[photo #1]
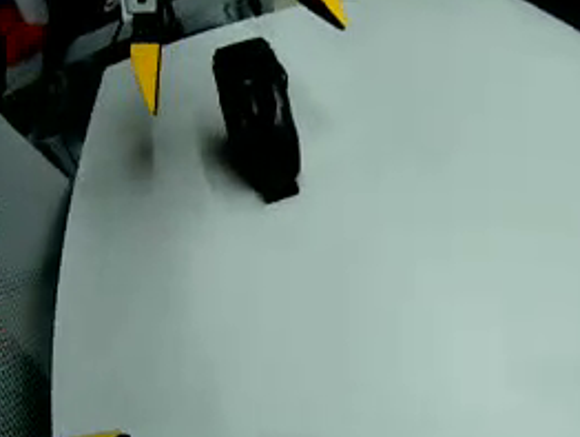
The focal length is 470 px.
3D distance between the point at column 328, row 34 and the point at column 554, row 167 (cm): 32.3
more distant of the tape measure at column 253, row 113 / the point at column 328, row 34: point at column 328, row 34
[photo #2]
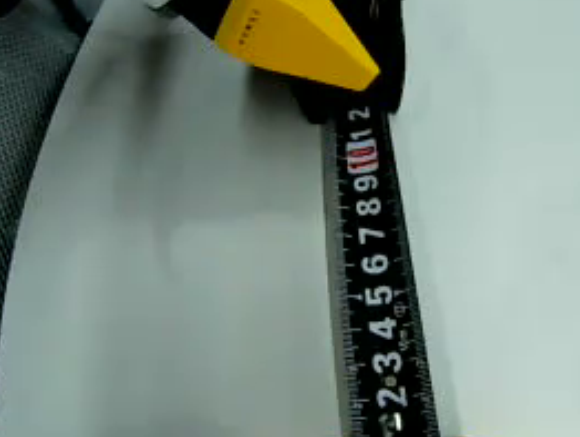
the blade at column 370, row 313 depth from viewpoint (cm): 11.9
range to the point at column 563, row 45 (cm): 17.8
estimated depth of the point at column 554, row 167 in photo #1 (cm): 27.8
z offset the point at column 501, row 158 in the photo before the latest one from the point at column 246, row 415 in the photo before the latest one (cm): 9.4
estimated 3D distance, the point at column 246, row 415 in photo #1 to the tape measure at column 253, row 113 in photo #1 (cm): 18.4
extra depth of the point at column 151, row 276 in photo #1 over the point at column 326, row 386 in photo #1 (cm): 7.7
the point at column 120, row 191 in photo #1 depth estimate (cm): 35.6
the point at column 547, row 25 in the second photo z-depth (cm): 18.5
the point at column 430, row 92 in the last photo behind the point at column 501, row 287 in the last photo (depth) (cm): 4.4
